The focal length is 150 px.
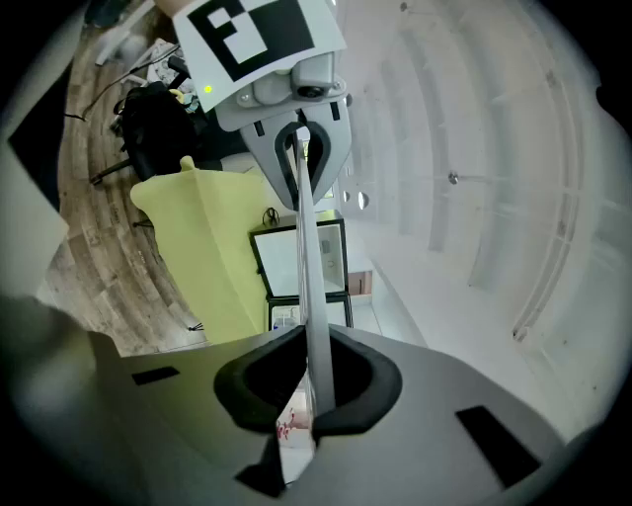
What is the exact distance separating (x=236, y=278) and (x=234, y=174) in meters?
0.51

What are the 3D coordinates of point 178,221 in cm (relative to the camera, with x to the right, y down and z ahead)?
(-52.9, -11.4, 45.7)

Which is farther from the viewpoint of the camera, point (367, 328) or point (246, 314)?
point (367, 328)

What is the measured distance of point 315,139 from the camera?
0.409ft

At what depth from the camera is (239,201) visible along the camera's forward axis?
2.247ft

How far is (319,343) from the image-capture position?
0.07 meters

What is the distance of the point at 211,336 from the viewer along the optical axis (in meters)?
0.74

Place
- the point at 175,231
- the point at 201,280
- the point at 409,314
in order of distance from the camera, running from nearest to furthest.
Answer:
the point at 175,231
the point at 201,280
the point at 409,314

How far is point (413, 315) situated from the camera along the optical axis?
5.697ft

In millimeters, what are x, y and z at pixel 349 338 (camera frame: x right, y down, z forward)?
(21, 52, 80)

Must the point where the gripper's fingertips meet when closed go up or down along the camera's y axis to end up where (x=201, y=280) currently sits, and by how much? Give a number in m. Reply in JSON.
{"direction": "down", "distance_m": 0.076}

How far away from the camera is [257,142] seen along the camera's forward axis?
0.10 metres

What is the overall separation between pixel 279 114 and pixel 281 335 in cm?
16.1

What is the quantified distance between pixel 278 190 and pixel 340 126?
0.08m

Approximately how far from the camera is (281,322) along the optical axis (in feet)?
2.33

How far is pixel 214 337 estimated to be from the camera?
73.8cm

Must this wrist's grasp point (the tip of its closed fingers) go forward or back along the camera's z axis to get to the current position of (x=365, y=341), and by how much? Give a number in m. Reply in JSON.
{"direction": "back", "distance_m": 0.032}

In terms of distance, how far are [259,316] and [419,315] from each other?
205.8cm

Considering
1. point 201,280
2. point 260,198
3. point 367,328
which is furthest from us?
point 367,328

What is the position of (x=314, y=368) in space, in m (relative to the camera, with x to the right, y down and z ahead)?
(0.000, 0.060, 0.065)

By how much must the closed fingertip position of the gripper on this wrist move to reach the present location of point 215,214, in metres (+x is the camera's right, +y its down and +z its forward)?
(-0.374, -0.193, 0.402)

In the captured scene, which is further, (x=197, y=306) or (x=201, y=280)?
(x=197, y=306)

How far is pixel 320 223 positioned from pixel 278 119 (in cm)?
57.9

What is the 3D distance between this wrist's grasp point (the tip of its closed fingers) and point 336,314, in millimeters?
698

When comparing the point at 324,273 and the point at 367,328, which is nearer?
the point at 324,273

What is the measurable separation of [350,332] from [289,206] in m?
0.13

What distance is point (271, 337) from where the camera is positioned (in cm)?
8.1
